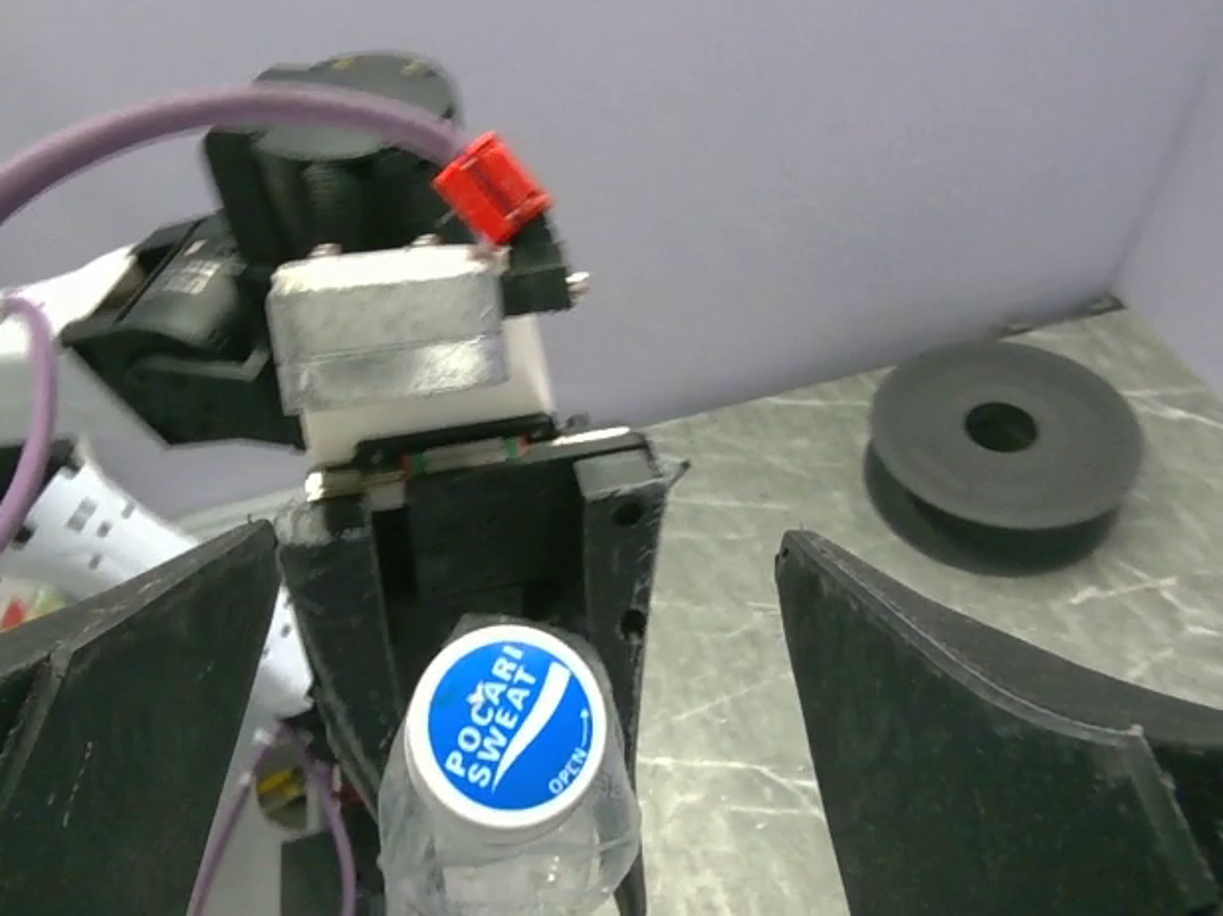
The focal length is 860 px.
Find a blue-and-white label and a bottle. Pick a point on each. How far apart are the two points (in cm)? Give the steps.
Blue-and-white label: at (514, 728), depth: about 12.1 cm
Bottle: at (508, 811), depth: about 11.6 cm
Gap across the image: about 1.0 cm
Depth gap = 12.1 - 11.6 = 0.5 cm
Straight-line distance = sqrt(gap across the image^2 + depth gap^2) = sqrt(1.0^2 + 0.5^2) = 1.1 cm
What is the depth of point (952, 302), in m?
0.827
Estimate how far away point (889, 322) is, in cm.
83.1
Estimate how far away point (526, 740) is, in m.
0.120
